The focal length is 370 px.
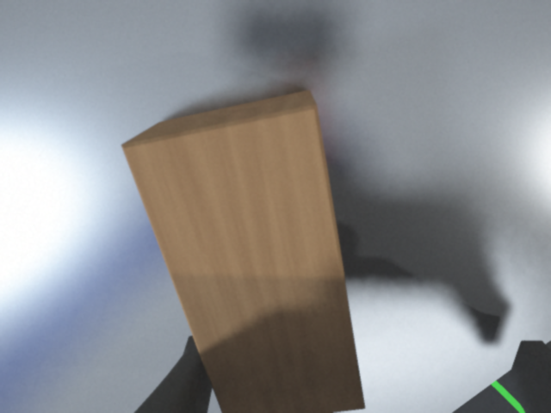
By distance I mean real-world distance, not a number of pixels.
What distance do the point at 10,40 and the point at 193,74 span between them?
0.05 metres

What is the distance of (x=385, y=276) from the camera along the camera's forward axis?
0.12 meters

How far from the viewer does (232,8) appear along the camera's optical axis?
92 mm

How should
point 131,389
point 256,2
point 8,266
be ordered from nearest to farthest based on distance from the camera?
point 256,2 < point 8,266 < point 131,389

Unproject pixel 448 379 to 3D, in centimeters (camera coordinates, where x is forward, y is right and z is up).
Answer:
(13.9, 6.4, -6.4)

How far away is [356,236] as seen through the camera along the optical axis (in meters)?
0.12

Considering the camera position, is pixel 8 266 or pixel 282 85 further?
pixel 8 266

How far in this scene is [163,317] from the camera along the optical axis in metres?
0.13

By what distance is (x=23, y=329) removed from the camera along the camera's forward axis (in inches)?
5.32

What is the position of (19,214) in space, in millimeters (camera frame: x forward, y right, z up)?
(117, -80, -3)

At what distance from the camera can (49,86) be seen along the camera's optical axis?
0.10 metres

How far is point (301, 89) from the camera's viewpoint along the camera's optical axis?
0.10 meters

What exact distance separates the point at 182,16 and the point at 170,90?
1.9 centimetres

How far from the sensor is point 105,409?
15.1 centimetres

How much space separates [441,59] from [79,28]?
93 mm

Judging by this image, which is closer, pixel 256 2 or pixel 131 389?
pixel 256 2

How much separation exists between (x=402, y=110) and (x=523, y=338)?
0.308 feet
